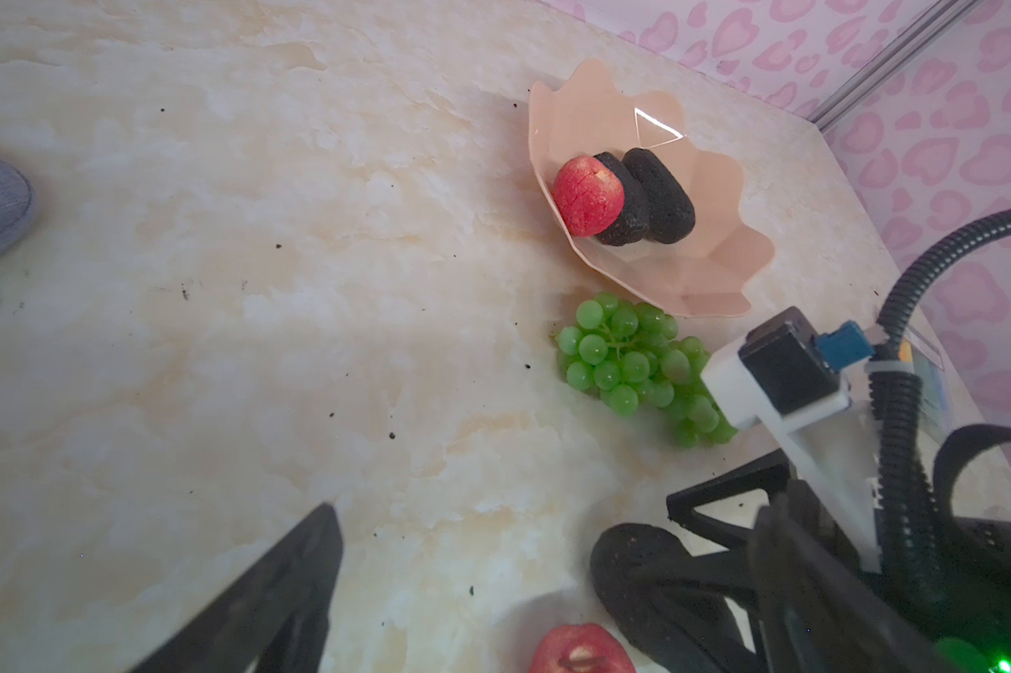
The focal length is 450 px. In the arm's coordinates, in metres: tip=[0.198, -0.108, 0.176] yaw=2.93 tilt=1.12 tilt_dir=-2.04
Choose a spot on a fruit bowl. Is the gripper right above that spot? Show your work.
Fruit bowl: at (688, 275)
Going straight down, the gripper lands at: (378, 574)
Offset right in the picture ≈ 0.228 m
Offset up in the picture ≈ 0.216 m
Picture right, in the arm's axes = (cos(yaw), sin(yaw)) = (cos(2.93), sin(2.93)) = (-0.978, 0.210)
Picture up, in the arm's axes = (-sin(yaw), cos(yaw)) = (-0.210, -0.978)
Move = offset right * picture right + offset up * picture up = 0.228 * (-0.978, 0.210) + 0.216 * (-0.210, -0.978) = (-0.268, -0.163) m
Target = tip + move = (0.198, -0.108) + (-0.268, -0.163) = (-0.070, -0.271) m
Distance to move = sqrt((-0.268)^2 + (-0.163)^2) = 0.314 m
Lined up (within 0.02 m)? 0.314 >= 0.02, so no
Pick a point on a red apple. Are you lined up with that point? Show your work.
Red apple: at (587, 185)
Going straight down, the gripper lands at: (378, 574)
Offset right in the picture ≈ 0.090 m
Offset up in the picture ≈ 0.222 m
Picture right, in the arm's axes = (cos(yaw), sin(yaw)) = (cos(2.93), sin(2.93)) = (-0.978, 0.210)
Picture up, in the arm's axes = (-sin(yaw), cos(yaw)) = (-0.210, -0.978)
Move = offset right * picture right + offset up * picture up = 0.090 * (-0.978, 0.210) + 0.222 * (-0.210, -0.978) = (-0.135, -0.198) m
Target = tip + move = (0.198, -0.108) + (-0.135, -0.198) = (0.063, -0.306) m
Distance to move = sqrt((-0.135)^2 + (-0.198)^2) = 0.240 m
Lined up (within 0.02 m)? 0.240 >= 0.02, so no
